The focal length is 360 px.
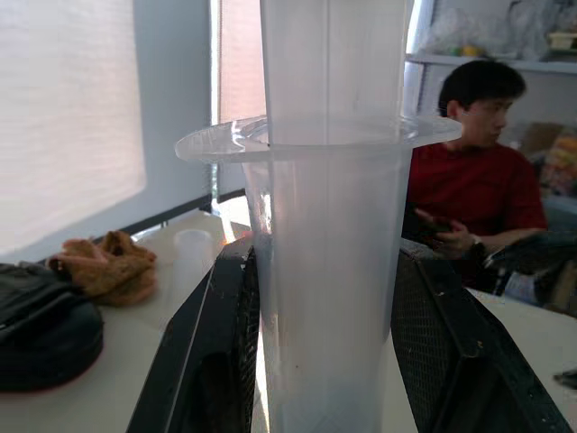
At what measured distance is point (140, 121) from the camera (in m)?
0.860

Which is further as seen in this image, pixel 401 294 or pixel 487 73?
pixel 487 73

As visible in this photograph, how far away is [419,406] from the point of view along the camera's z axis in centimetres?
7.2

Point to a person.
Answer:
(472,176)

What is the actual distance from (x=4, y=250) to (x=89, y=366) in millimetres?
414

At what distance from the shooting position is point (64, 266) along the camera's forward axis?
0.473 meters

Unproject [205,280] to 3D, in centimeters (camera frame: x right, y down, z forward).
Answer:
(-1.7, 1.3, 7.3)

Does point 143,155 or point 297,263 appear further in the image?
point 143,155

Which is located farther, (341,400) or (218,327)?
(341,400)

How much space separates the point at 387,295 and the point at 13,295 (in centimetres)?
49.8

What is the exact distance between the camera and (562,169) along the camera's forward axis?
136.5cm

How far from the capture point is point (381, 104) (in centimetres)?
7.1

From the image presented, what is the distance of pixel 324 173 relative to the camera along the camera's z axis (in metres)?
0.072

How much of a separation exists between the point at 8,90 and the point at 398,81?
77.9 centimetres

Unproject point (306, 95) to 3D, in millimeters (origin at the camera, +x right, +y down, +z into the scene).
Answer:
(4, -24, 70)

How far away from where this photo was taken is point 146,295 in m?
0.537

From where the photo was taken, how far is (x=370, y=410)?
3.87 inches

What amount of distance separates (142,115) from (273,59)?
35.28 inches
